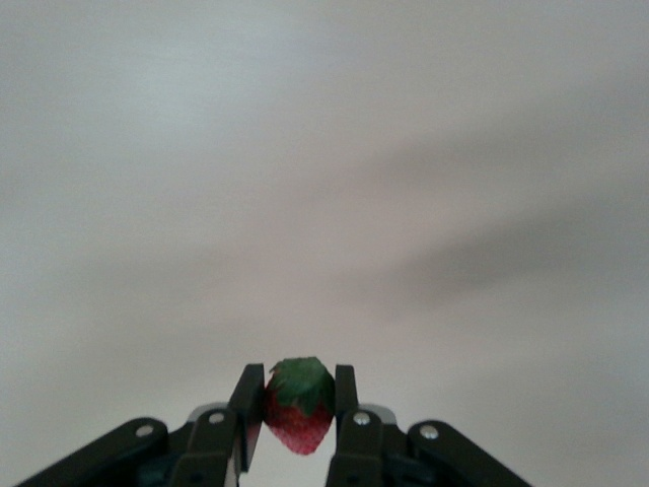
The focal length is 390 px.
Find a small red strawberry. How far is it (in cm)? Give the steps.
Location: (298, 401)
Edge pixels: (296, 452), (301, 358)
Apparent size = sqrt((301 - 296)**2 + (452 - 358)**2) = 94 px
Physical size ~ 3.5 cm
Depth = focal length * physical size / apparent size = 390 * 3.5 / 94 = 14.5 cm
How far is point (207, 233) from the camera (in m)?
0.314
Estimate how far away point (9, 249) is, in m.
0.338
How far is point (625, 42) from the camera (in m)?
0.240
